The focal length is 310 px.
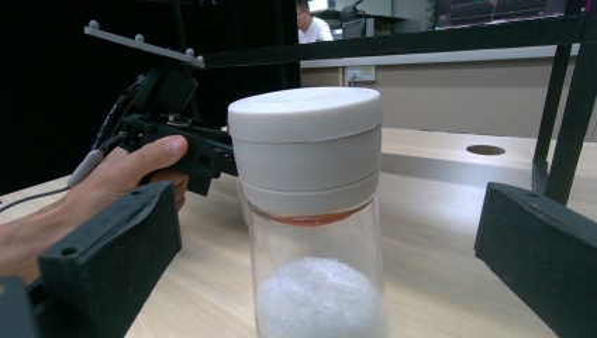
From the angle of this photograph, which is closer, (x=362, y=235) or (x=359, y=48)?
(x=362, y=235)

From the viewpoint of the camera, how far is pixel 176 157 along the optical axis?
24.4 centimetres

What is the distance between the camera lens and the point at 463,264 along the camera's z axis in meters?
0.237

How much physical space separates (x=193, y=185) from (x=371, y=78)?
1.591m

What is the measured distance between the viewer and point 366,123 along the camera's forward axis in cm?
10.0

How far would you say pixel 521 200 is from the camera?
2.92 inches

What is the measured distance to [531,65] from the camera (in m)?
1.358

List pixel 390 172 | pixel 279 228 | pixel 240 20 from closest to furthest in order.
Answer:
pixel 279 228, pixel 390 172, pixel 240 20

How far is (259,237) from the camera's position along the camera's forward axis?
123mm

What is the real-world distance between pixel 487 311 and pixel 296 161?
0.182m

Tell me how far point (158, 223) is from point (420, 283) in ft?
0.663

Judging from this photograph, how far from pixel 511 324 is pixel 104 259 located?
22.5 centimetres

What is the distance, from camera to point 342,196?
0.346 feet

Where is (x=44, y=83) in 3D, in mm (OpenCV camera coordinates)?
(-866, -292, 1039)

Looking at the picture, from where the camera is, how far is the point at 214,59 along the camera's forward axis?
0.390 m

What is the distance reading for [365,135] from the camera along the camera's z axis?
0.101m

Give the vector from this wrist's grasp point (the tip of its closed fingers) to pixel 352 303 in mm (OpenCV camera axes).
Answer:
(12, 45, 4)

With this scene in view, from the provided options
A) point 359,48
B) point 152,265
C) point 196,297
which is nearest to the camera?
point 152,265

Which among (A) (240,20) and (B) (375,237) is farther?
(A) (240,20)

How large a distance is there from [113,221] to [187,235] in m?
0.253

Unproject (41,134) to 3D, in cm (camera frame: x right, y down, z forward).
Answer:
(-89.0, -12.0, 105.5)

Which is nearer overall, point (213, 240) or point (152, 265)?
point (152, 265)

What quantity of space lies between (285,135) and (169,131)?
192 mm

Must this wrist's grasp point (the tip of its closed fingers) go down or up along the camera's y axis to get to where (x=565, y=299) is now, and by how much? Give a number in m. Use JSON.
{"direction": "down", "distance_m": 0.021}

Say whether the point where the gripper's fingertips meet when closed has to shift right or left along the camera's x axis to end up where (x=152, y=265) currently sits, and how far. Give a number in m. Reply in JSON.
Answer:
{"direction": "left", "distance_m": 0.046}

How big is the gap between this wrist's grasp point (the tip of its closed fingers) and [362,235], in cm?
2.5

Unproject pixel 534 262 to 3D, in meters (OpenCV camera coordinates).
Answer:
(0.055, 0.022, 0.071)
